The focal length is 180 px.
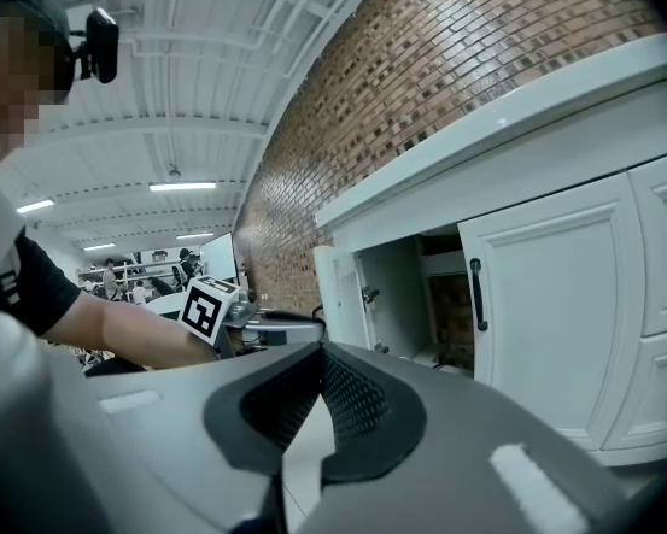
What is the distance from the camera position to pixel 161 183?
238.8 cm

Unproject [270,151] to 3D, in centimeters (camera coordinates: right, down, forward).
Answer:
(-88.4, -165.4, 221.9)

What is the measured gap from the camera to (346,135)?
3.426 feet

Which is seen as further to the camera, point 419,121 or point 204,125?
point 204,125

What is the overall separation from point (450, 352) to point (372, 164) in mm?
1040

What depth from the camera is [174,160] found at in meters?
2.207

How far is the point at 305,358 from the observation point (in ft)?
0.303

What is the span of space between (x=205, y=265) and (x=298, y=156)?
3.590 m

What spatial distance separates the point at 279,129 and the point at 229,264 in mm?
2719

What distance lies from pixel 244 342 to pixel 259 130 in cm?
308.5

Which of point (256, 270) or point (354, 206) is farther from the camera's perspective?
point (256, 270)

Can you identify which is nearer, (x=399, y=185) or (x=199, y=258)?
(x=399, y=185)

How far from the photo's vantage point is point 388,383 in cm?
6.7

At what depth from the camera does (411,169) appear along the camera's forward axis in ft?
0.961

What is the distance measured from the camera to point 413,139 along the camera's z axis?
2.336 feet

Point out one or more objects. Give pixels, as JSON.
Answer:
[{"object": "open door", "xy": [341, 299]}]

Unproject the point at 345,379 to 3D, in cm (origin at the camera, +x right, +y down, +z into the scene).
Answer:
(0.7, 5.7, 8.6)

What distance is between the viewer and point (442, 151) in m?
0.244
